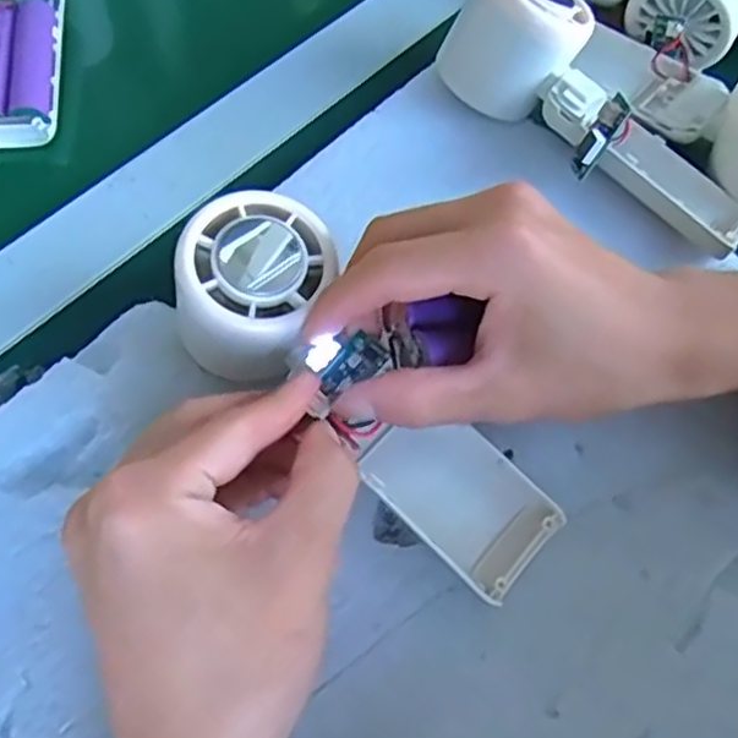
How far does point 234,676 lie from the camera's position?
20.3 cm

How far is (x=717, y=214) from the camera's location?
14.24 inches

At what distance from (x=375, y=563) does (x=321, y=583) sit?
0.07 meters

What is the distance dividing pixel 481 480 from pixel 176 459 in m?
0.12

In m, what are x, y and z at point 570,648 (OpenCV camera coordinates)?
(0.069, 0.095, 0.279)

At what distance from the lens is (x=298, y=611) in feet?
0.70

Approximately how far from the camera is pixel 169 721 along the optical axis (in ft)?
0.66

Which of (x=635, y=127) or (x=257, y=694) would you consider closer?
(x=257, y=694)

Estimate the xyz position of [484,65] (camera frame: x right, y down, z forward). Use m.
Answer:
(0.053, -0.139, 0.354)

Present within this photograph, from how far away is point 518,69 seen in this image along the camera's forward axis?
1.142 feet

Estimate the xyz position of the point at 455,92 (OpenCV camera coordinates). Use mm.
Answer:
(41, -131, 364)

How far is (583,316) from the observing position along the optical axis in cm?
24.2

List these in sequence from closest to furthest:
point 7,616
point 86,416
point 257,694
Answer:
point 257,694
point 7,616
point 86,416

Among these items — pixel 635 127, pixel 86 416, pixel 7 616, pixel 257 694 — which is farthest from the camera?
pixel 635 127

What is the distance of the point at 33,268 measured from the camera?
13.10 inches

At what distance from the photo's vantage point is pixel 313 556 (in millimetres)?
221

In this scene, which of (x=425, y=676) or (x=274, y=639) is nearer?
(x=274, y=639)

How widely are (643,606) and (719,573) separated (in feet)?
0.10

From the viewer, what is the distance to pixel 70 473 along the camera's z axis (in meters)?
0.29

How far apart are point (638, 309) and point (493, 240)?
57 millimetres

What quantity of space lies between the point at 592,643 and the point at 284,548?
0.411ft

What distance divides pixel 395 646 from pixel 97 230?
0.21 meters
